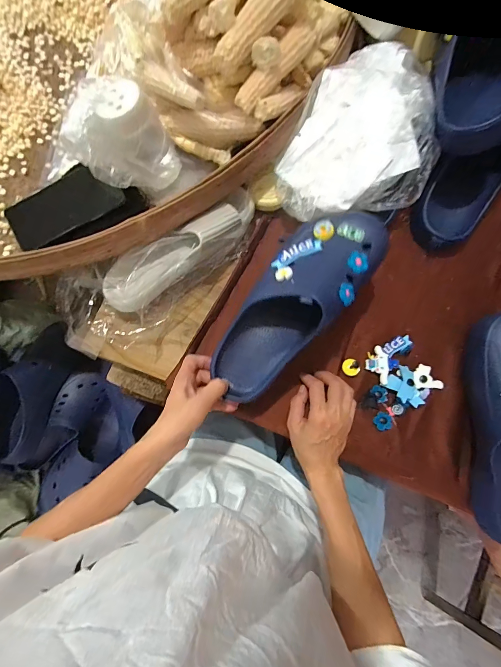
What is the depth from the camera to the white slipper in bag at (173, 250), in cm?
48.3
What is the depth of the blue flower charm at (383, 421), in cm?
46.1
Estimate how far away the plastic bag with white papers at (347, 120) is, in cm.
49.2
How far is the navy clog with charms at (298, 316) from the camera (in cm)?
41.8
